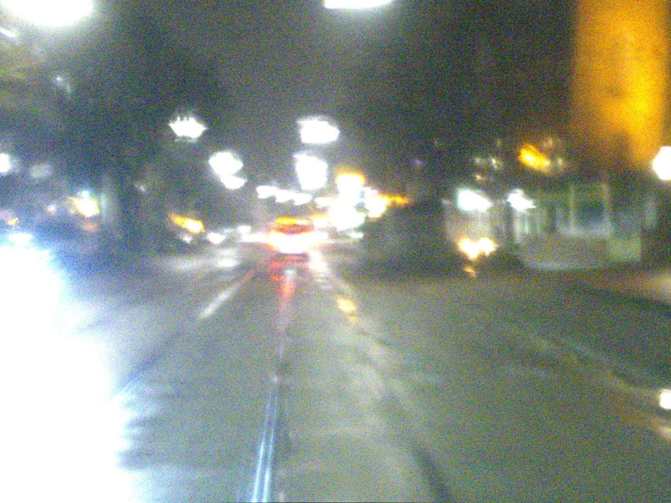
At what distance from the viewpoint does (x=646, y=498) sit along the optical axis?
827 cm

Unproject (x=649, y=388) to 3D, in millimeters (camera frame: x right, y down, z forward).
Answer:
(3182, 1374, 14584)

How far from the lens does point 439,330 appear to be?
20674mm

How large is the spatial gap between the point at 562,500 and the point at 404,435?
2528mm

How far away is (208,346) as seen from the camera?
59.6 ft

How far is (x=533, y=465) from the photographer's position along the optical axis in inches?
365

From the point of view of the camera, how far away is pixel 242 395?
1290 cm

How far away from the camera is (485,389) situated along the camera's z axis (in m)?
13.6

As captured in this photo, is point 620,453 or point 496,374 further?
point 496,374

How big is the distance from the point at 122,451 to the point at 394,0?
29828 millimetres

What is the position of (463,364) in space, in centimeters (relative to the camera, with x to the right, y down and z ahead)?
(145, 128, 1631)

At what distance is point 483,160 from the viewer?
6610cm

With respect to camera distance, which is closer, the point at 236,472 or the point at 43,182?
the point at 236,472

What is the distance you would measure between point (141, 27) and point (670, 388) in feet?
188

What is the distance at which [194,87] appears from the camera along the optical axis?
71663mm

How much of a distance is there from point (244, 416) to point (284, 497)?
3.54 metres

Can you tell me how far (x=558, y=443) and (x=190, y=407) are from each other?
3.44 m

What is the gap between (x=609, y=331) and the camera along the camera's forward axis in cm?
2090

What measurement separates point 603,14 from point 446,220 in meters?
17.3

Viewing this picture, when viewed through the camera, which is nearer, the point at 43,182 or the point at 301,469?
the point at 301,469

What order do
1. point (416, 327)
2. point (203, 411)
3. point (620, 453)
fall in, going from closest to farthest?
1. point (620, 453)
2. point (203, 411)
3. point (416, 327)

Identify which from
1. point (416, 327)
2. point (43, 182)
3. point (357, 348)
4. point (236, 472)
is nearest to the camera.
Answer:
point (236, 472)

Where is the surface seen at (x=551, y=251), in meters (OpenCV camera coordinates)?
(7.15, -0.01, 47.72)
